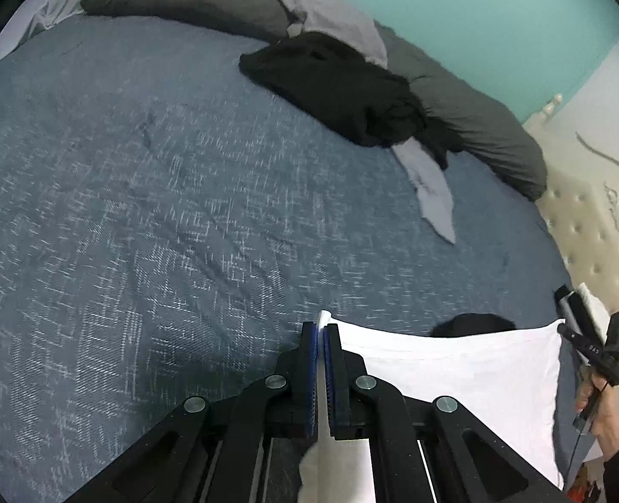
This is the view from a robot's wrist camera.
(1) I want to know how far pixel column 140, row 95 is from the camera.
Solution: 25.6 cm
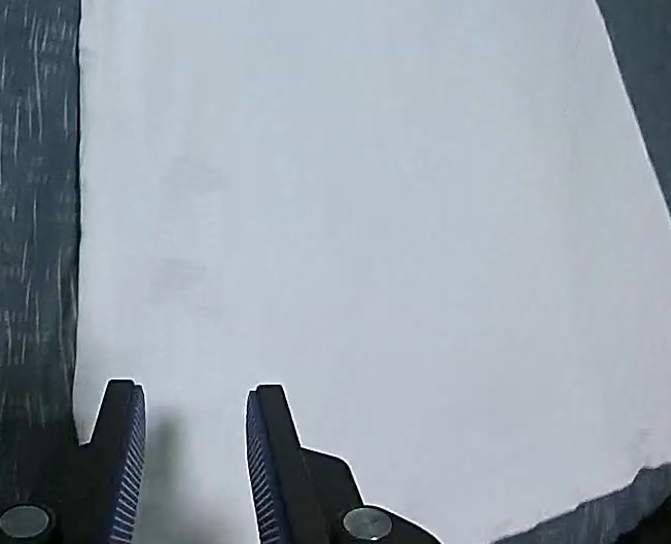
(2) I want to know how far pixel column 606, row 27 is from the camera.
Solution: 50.3 cm
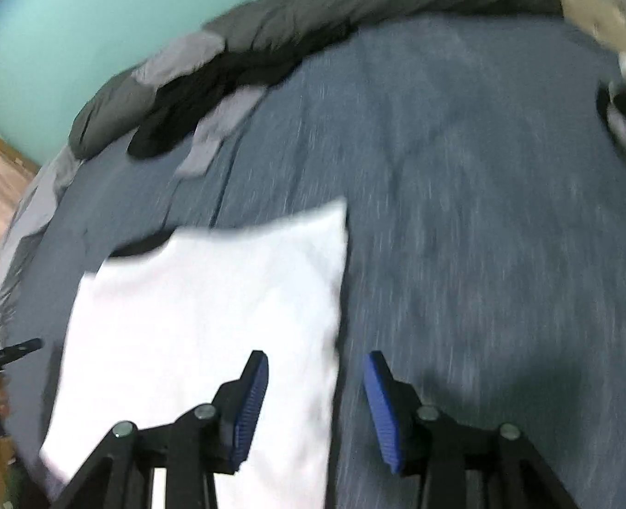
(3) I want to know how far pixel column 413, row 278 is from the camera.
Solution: 20.0 cm
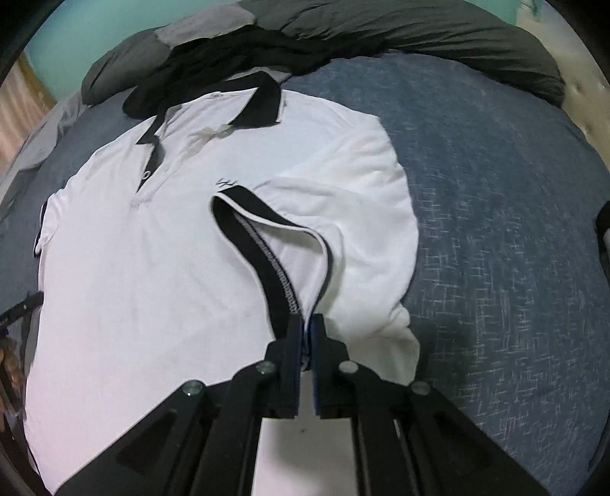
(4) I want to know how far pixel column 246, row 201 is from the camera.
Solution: 16.5 cm
